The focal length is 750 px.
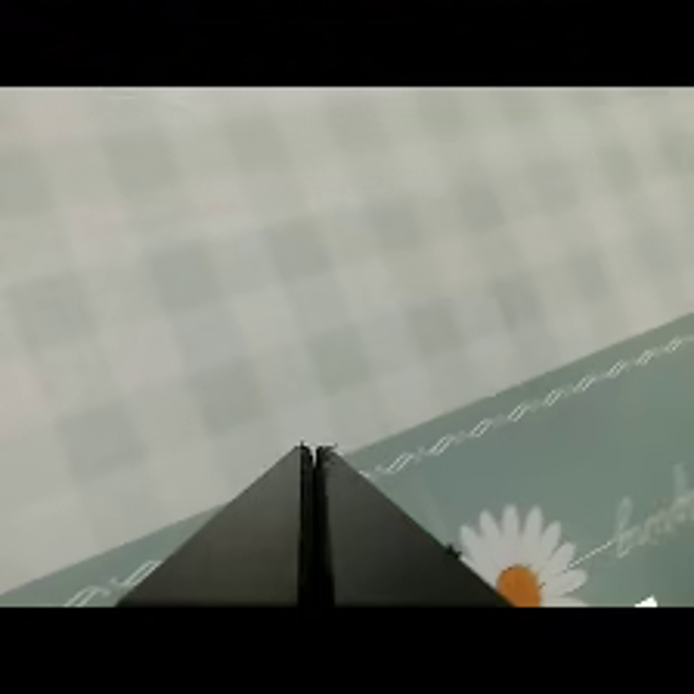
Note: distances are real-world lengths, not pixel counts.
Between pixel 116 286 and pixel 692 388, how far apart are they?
449mm

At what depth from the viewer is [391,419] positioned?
1.559ft

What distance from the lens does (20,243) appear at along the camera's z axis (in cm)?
40.2

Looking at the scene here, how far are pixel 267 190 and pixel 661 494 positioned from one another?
36.5cm

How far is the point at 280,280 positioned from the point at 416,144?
0.507ft

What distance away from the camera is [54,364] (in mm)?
399

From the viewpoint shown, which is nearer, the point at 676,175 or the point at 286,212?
the point at 286,212

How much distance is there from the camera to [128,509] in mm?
400

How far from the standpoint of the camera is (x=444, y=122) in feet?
1.783

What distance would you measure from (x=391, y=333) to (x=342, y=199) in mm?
94

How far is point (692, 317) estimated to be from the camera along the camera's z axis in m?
0.606

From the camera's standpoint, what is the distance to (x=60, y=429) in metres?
0.394

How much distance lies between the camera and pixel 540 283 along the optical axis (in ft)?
1.805

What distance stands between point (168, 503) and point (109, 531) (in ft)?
0.112

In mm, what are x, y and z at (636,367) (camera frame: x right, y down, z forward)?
(241, 6, 572)

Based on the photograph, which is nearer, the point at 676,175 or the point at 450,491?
the point at 450,491

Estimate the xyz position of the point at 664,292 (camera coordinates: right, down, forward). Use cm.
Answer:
(27.4, -5.3, 59.8)

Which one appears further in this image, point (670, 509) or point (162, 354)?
point (670, 509)

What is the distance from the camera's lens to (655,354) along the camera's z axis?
0.582 m

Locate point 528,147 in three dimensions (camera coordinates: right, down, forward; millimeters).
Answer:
(158, -164, 574)

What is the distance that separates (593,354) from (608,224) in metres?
0.110
